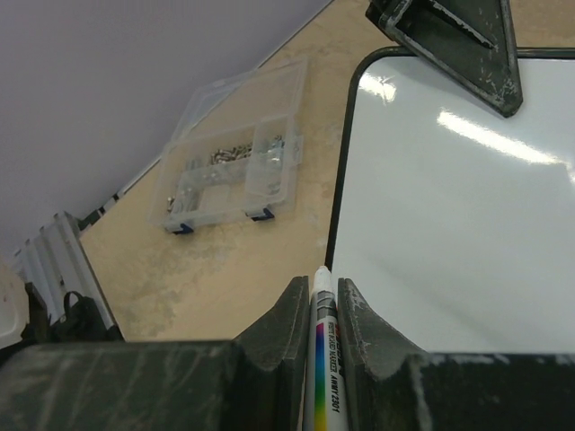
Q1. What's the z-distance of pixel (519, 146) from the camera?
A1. roughly 20.6 centimeters

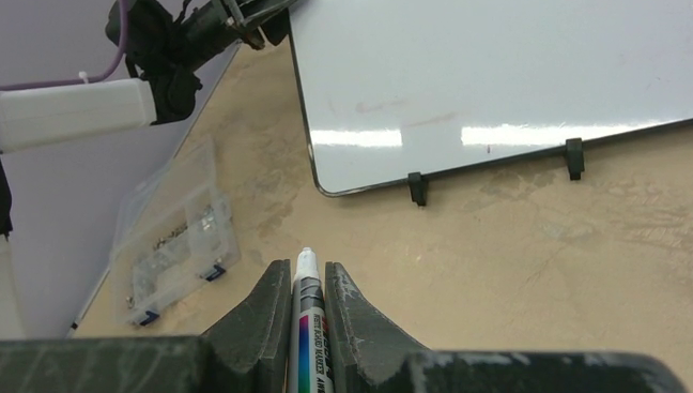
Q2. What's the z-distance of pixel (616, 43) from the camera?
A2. roughly 41.8 centimeters

